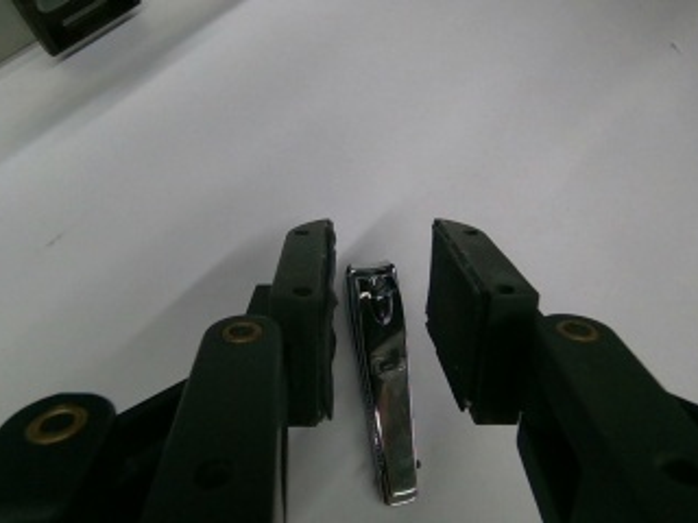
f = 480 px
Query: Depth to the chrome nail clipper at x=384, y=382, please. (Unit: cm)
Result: 11.4 cm
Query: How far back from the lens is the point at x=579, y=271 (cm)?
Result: 13.8 cm
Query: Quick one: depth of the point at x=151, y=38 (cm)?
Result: 12.7 cm
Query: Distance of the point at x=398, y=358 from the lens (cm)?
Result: 11.5 cm
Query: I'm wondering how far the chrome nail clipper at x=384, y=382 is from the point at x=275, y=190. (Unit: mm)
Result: 56 mm
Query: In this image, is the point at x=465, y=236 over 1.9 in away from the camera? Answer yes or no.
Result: yes
